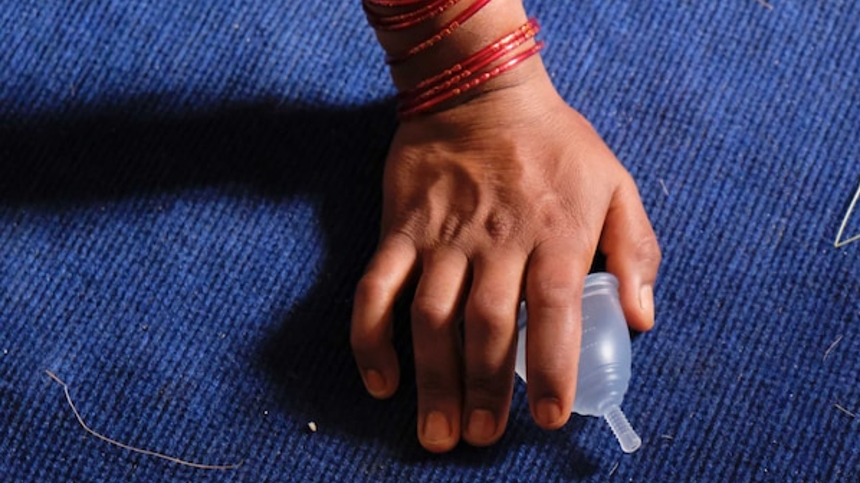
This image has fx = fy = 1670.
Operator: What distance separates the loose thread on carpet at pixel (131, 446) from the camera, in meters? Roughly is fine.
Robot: 0.66 m, roughly.
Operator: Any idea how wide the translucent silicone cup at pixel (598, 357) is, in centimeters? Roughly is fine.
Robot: About 4 cm, judging by the image.
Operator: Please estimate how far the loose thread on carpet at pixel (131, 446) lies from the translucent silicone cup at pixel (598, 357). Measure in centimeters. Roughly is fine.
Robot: Around 19 cm.
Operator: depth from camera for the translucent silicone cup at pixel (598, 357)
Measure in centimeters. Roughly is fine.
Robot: Maybe 64 cm.
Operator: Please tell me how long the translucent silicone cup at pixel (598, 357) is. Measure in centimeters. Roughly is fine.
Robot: Approximately 7 cm.
